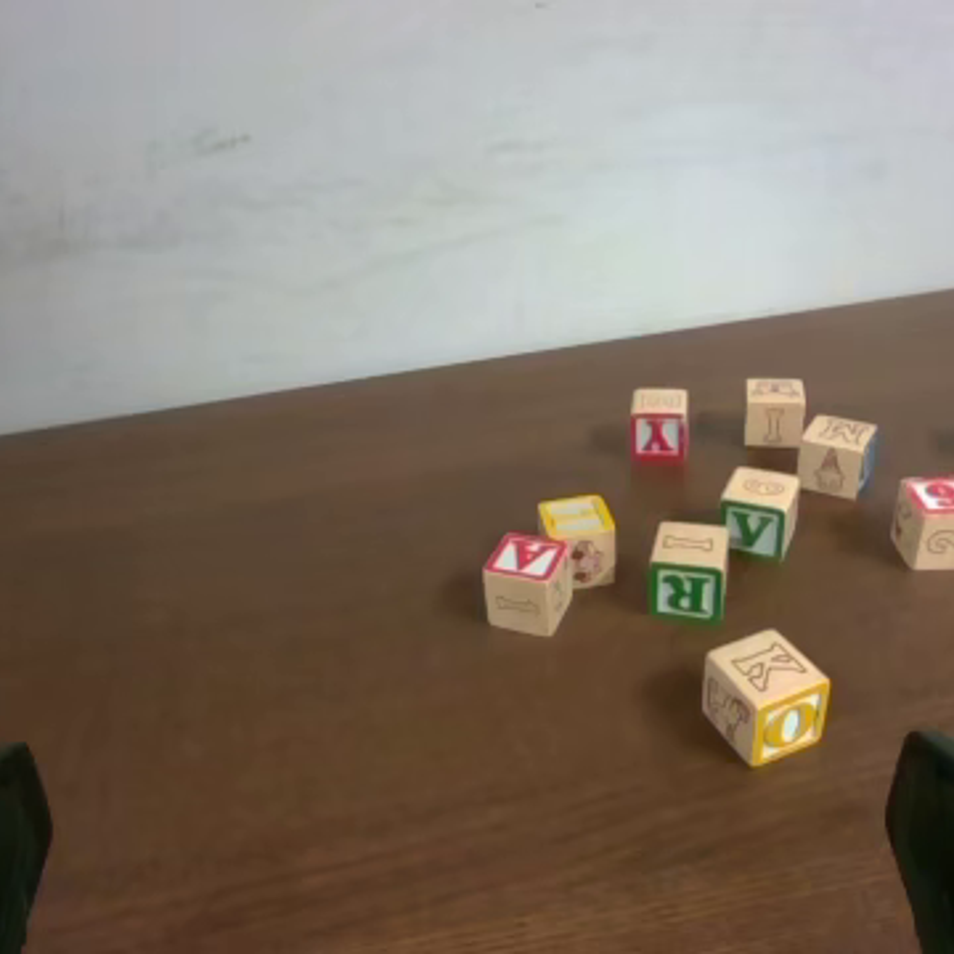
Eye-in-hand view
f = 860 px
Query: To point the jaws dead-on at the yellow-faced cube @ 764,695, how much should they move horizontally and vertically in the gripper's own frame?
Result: 3.9 inches to the right, 4.7 inches down
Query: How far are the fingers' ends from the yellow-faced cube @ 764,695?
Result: approx. 8.7 inches
